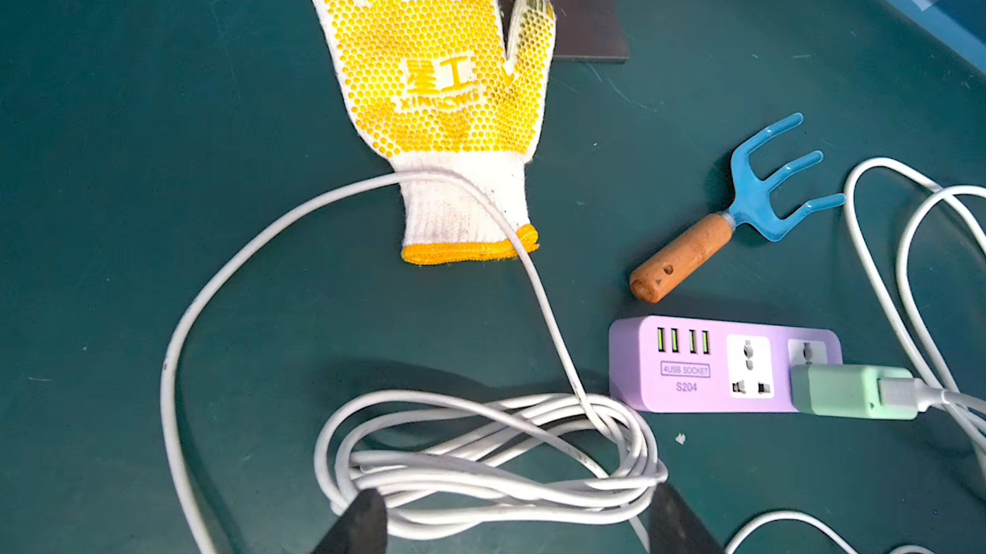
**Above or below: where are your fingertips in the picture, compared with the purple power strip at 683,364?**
below

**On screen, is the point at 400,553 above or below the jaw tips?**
below

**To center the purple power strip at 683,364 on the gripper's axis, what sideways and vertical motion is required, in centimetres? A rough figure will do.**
right by 9 cm, down by 9 cm

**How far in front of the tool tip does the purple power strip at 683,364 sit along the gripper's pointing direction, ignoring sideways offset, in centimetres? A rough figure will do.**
13 cm

